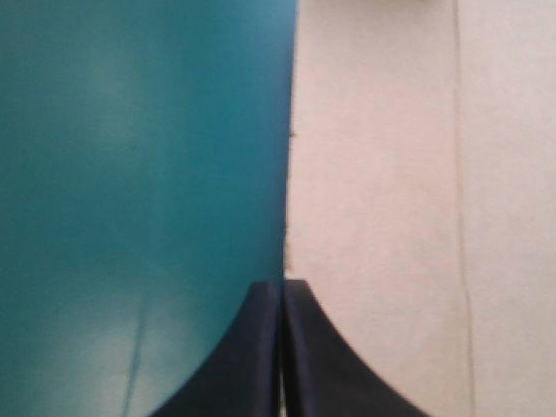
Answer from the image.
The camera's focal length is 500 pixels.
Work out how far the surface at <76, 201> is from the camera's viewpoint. around 30.8 cm
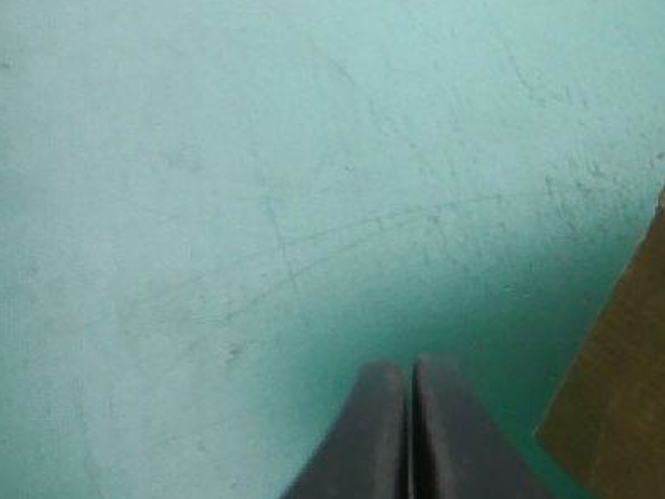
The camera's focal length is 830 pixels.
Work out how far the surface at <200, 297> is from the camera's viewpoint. around 33.6 cm
